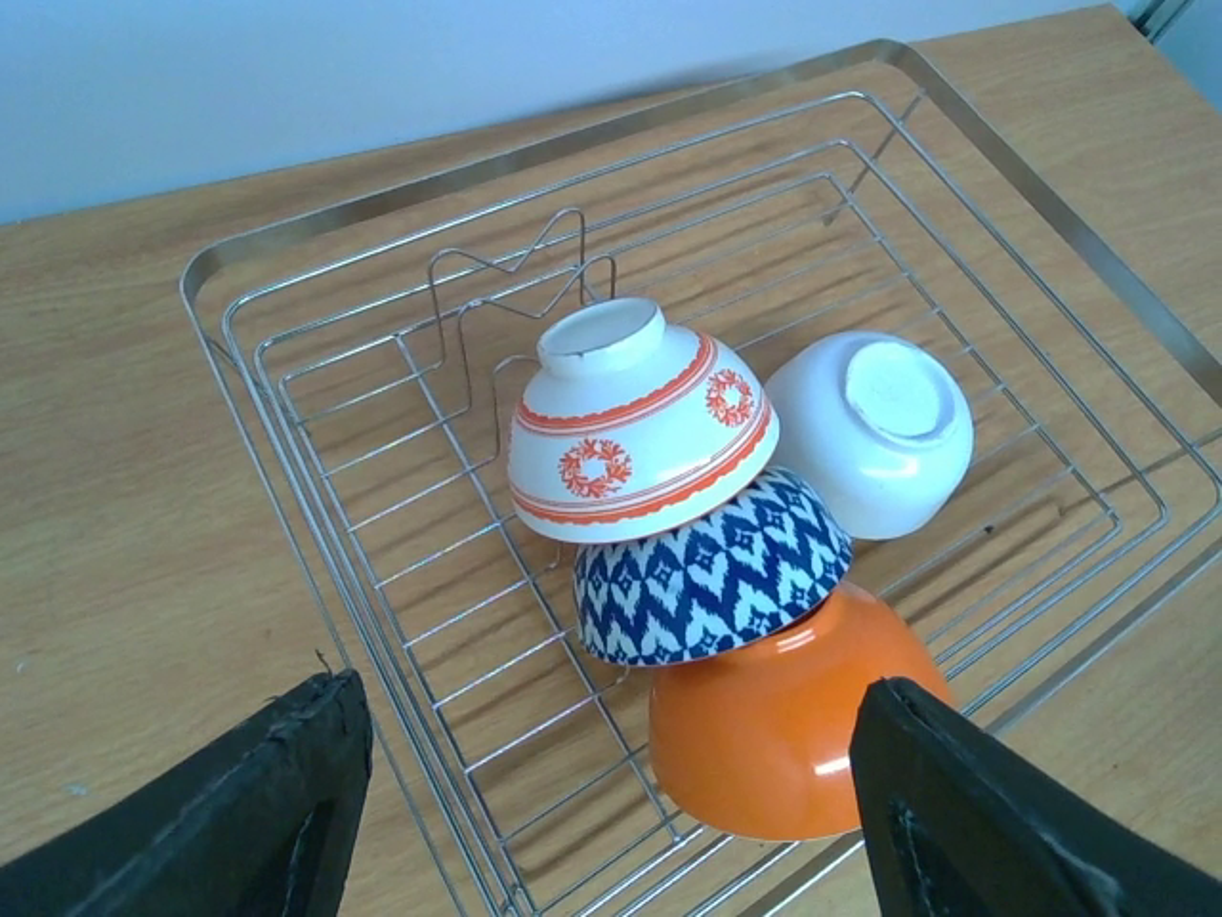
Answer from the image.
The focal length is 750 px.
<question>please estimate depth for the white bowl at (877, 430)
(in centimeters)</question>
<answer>about 34.3 centimeters</answer>
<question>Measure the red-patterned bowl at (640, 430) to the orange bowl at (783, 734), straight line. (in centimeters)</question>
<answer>about 11.1 centimeters</answer>
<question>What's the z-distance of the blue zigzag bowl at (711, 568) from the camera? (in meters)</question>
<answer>about 0.258 meters</answer>
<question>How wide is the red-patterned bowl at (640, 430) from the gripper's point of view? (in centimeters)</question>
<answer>about 10.2 centimeters</answer>
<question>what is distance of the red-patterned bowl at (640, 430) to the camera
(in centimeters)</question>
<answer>about 26.1 centimeters</answer>
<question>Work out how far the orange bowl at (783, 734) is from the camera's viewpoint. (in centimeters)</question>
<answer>about 24.2 centimeters</answer>
